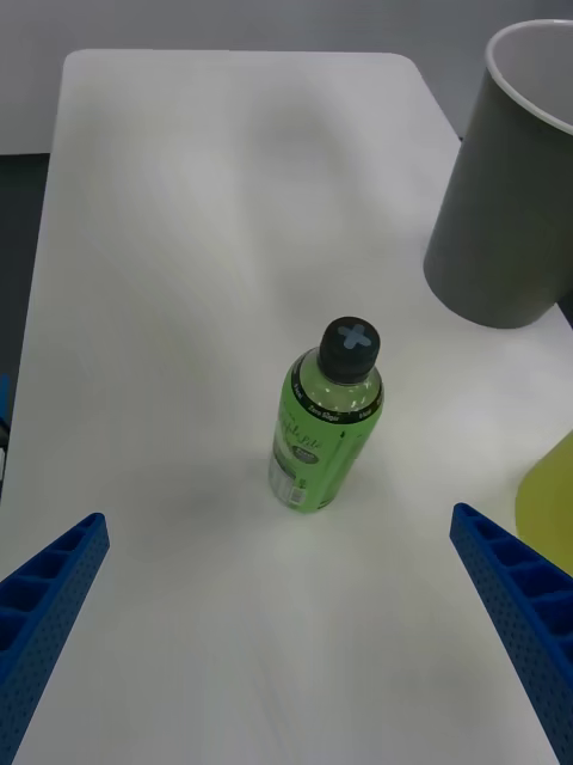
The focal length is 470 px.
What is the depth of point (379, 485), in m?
0.423
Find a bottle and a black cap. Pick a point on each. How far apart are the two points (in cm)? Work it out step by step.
Bottle: pixel (325, 410), depth ≈ 26.4 cm
Black cap: pixel (346, 349), depth ≈ 23.9 cm
Gap across the image ≈ 3.3 cm
Depth gap = 26.4 - 23.9 = 2.5 cm
Distance = √(gap across the image² + depth gap²) = √(3.3² + 2.5²) = 4.1 cm
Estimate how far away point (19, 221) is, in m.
1.587
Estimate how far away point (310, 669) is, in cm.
34.2
